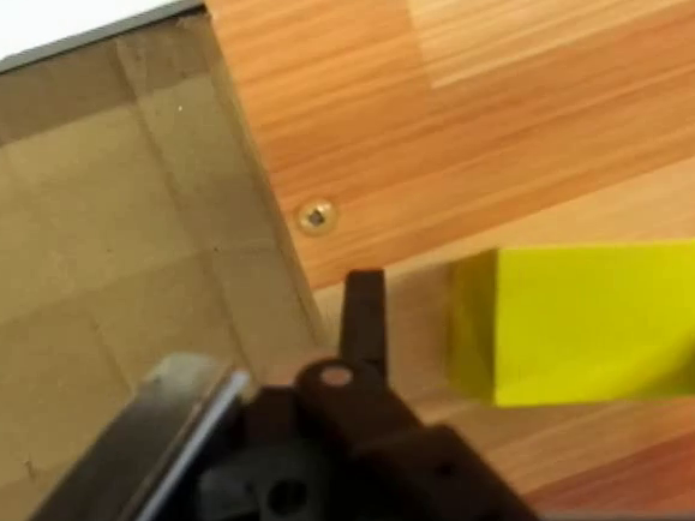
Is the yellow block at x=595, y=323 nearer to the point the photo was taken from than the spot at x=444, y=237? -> yep
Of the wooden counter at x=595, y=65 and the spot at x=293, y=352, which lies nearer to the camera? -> the wooden counter at x=595, y=65
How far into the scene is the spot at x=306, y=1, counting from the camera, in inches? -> roughly 7 inches
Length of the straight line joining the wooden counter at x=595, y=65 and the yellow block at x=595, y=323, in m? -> roughly 0.06 metres
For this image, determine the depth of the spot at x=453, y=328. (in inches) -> roughly 7 inches
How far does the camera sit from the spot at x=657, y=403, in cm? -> roughly 20 centimetres
